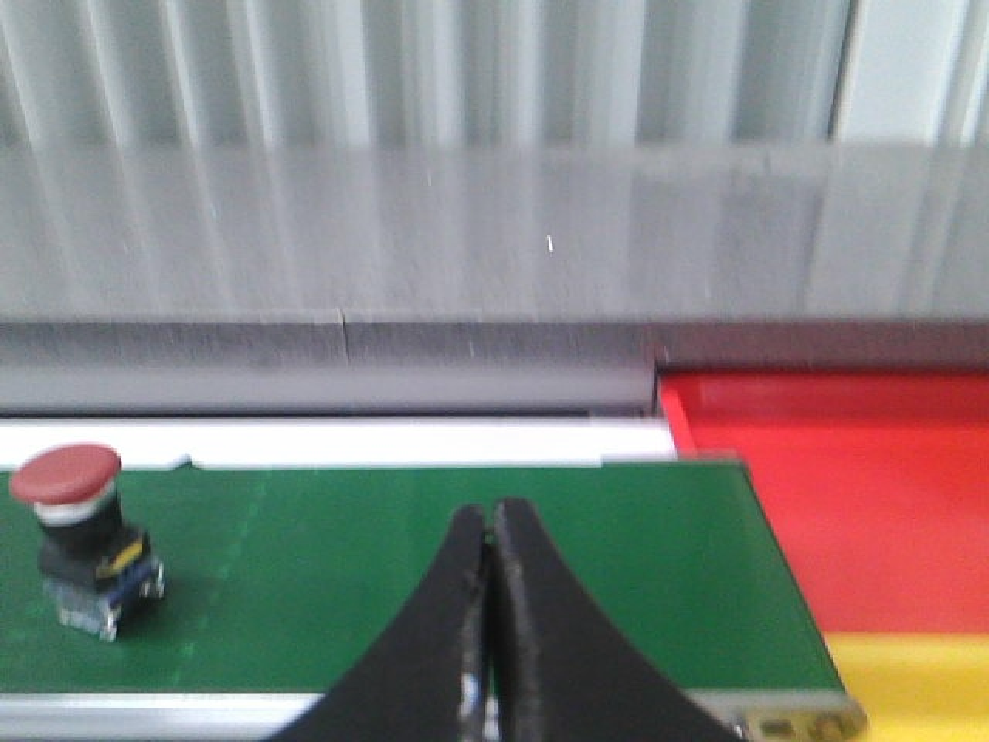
Operator: fingers to the yellow strip at pixel 918,684 how far
Tell me briefly.
Robot: Approximately 30.8cm.
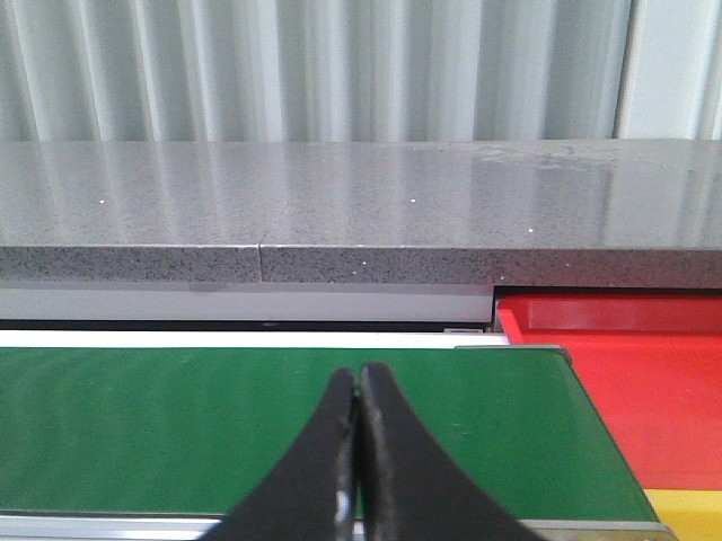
Operator: fingers to the green conveyor belt at pixel 111,431 how far
Tell me briefly.
Robot: Approximately 25.2cm.
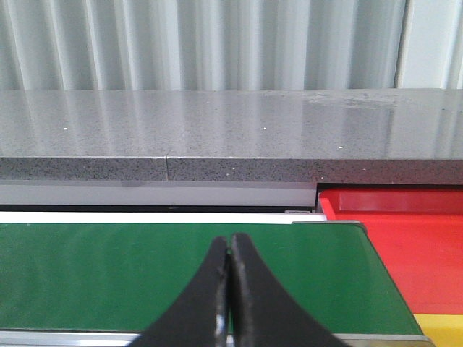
Operator: fingers to the yellow strip at pixel 443,328 how far
Tell me briefly.
Robot: Approximately 27.6cm.
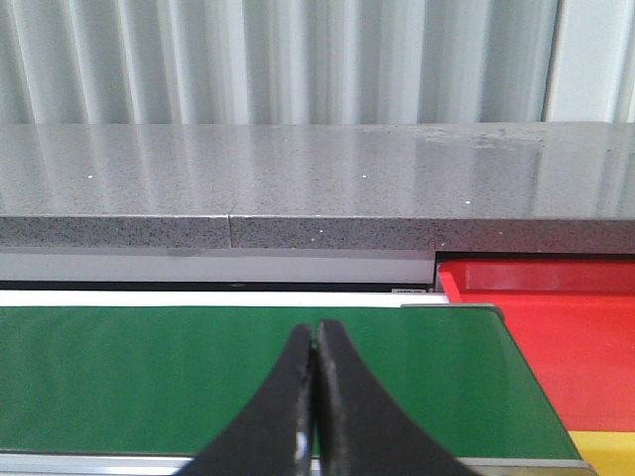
Operator: fingers to the yellow strip at pixel 609,450 how far
Tell me briefly.
Robot: Approximately 27.7cm.
